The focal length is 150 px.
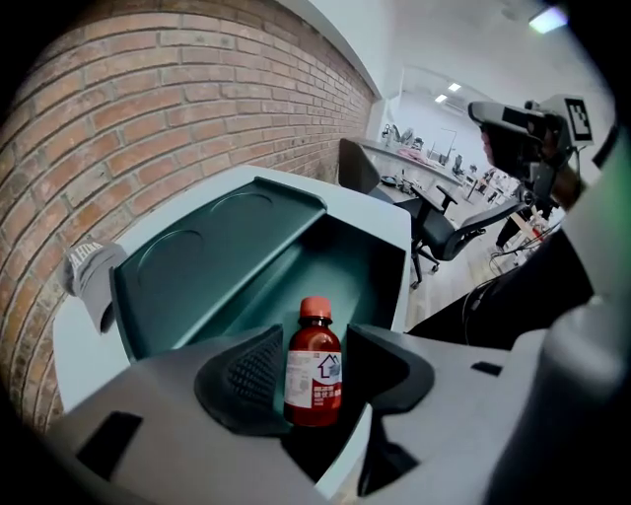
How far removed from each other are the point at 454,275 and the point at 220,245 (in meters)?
1.915

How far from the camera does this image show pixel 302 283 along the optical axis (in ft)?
0.622

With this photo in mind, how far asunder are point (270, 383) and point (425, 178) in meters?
3.547

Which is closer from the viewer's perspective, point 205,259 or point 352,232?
point 205,259

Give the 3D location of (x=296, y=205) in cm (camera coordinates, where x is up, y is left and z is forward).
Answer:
(6.1, 2.5, 18.8)

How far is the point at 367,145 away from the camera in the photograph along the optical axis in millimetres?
1178

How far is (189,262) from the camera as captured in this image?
11.9cm

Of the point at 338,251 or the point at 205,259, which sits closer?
the point at 205,259

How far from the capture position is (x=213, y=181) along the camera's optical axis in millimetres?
393

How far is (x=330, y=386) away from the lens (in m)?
0.087

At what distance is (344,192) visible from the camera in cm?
38.1

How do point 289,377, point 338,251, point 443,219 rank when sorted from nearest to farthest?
point 289,377, point 338,251, point 443,219

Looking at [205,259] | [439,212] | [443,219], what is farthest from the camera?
[443,219]

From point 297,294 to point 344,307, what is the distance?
0.060m

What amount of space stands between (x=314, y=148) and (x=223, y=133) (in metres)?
0.698

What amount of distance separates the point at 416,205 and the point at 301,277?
4.219 feet

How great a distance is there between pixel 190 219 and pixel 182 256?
6.1cm

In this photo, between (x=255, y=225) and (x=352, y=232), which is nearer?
(x=255, y=225)

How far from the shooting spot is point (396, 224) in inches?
12.04

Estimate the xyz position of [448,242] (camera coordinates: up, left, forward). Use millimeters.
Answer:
(66, -849, 768)

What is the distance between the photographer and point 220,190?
0.357 meters

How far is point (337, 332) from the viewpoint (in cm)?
15.2

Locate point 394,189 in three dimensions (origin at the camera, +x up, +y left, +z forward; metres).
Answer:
(1.178, -1.494, 2.490)
